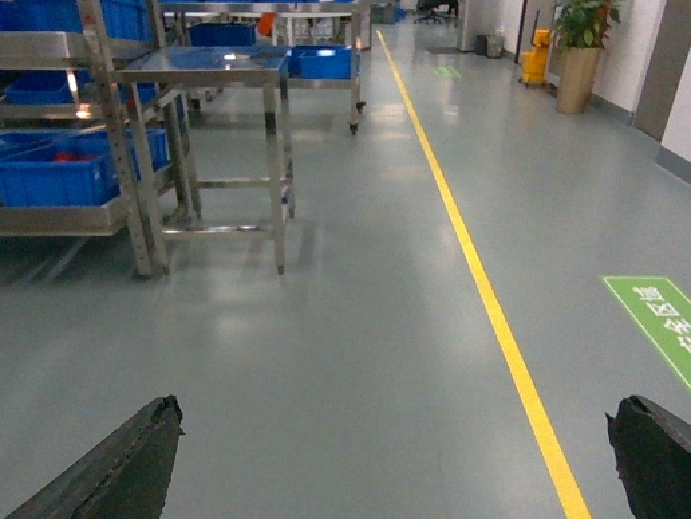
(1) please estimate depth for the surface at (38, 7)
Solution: Maybe 2.05 m.
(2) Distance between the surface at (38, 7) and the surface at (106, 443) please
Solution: Estimated: 2.46 m.
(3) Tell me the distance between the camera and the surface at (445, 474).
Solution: It's about 1.30 m away.
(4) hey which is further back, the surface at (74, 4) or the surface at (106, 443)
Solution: I think the surface at (74, 4).
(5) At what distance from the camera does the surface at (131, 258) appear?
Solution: That's 2.32 m.
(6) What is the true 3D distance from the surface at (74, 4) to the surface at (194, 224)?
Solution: About 1.01 m.
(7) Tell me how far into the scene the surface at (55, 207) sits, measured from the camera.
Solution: 1.87 m or so.
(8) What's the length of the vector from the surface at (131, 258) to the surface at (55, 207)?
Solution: I get 0.49 m.
